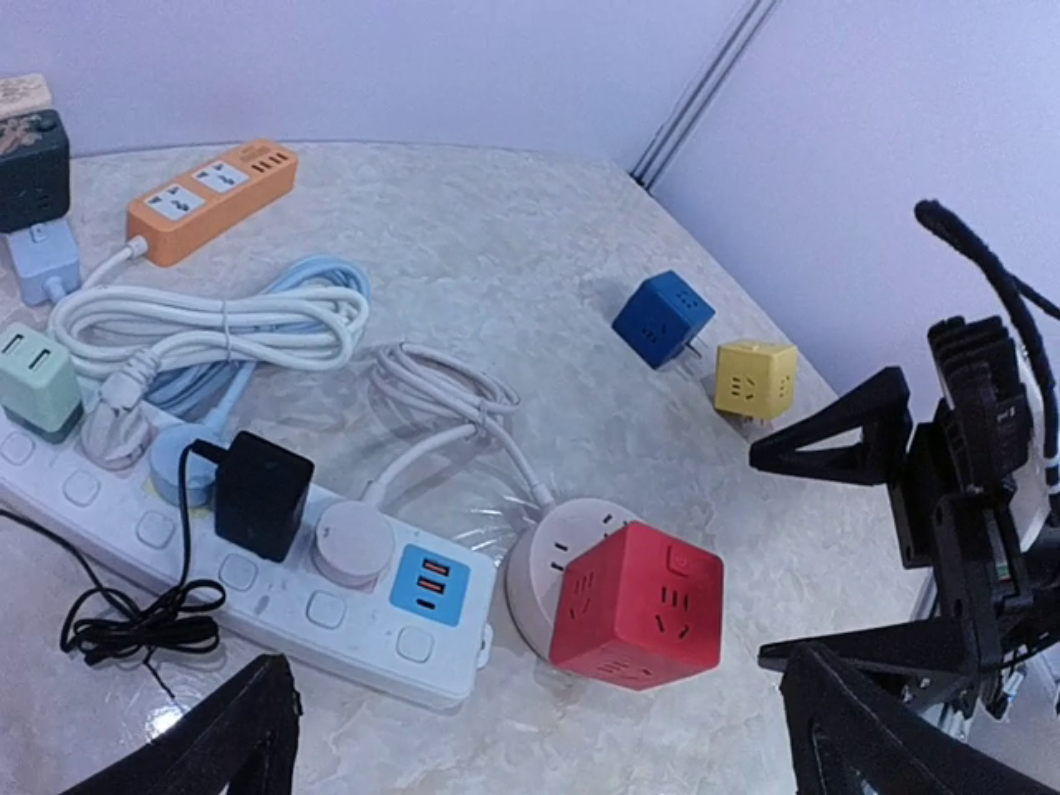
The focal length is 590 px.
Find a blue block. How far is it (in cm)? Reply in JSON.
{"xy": [664, 315], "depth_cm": 49.0}
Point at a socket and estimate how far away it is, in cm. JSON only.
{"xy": [178, 216], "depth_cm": 33.1}
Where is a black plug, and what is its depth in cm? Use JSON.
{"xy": [262, 479], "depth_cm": 20.5}
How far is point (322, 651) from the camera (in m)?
0.220
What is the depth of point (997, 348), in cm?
12.9
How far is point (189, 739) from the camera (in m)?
0.062
